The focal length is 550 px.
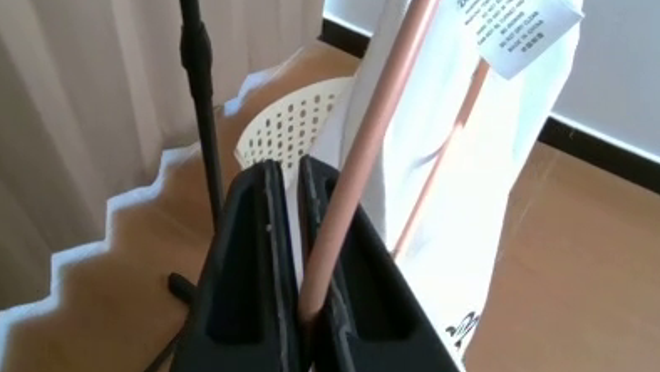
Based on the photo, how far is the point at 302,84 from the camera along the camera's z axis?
153.4 cm

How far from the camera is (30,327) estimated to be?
110.7 centimetres

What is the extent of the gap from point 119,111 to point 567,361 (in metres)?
1.007

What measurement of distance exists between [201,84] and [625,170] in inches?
44.30

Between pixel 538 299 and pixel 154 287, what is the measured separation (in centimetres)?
82.5

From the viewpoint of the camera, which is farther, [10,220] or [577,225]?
[577,225]

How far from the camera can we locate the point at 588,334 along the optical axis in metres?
1.159

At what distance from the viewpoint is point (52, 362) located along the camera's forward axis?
106.9 cm

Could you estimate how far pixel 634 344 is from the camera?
45.21 inches

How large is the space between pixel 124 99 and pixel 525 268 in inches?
36.22

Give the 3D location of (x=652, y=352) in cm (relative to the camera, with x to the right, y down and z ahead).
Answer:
(61.1, 32.2, 113.9)

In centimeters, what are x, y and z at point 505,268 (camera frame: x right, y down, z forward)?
(37.5, 18.1, 125.7)

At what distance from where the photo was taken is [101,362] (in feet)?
3.545

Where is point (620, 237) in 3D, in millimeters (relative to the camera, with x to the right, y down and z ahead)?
(629, 114, 1303)

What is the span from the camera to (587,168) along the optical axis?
1425 millimetres

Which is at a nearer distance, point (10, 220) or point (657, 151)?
point (10, 220)

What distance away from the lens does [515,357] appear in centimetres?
112.6

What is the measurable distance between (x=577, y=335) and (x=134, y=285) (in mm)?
932

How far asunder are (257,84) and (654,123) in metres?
0.915

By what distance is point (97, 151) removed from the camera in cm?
105.8
